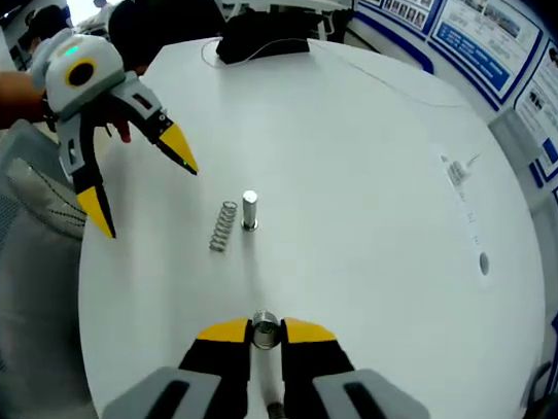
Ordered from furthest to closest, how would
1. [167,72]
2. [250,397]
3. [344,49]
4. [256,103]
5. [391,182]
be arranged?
[344,49], [167,72], [256,103], [391,182], [250,397]

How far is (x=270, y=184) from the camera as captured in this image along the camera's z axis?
0.25 metres

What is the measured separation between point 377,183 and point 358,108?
166 millimetres

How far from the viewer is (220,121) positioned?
28.7 centimetres

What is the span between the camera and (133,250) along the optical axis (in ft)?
0.63

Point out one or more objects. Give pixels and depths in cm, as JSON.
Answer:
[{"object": "spring", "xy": [265, 330], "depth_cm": 10.5}]

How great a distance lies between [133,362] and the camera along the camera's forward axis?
139 millimetres

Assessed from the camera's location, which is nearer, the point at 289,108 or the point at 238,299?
the point at 238,299

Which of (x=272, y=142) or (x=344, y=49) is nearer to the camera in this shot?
(x=272, y=142)

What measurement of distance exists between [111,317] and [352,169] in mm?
339

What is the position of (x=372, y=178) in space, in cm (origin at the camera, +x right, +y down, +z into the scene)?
(12.6, -4.2, 27.2)

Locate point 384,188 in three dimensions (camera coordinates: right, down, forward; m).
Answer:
(0.142, -0.028, 0.268)

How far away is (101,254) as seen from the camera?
18.2cm

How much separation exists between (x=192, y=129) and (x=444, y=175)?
1.397 feet

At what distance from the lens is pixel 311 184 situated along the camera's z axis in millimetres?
254

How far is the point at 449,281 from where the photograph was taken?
0.22m

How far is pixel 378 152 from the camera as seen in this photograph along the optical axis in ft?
0.98

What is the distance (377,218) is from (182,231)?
223 mm
